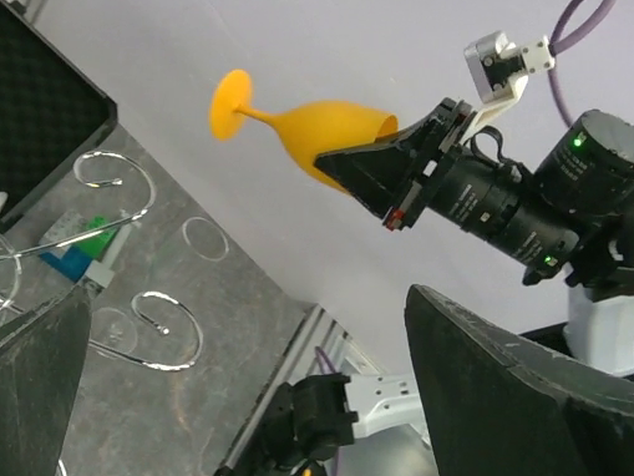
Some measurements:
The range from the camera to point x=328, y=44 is 78 cm.
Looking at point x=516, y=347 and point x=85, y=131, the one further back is point x=85, y=131.
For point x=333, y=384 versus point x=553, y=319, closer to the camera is point x=333, y=384.
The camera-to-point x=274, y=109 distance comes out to 84 cm.
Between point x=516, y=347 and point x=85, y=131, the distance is 59 cm.
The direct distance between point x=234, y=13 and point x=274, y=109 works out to 15 cm.
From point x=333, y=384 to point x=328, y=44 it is 47 cm.
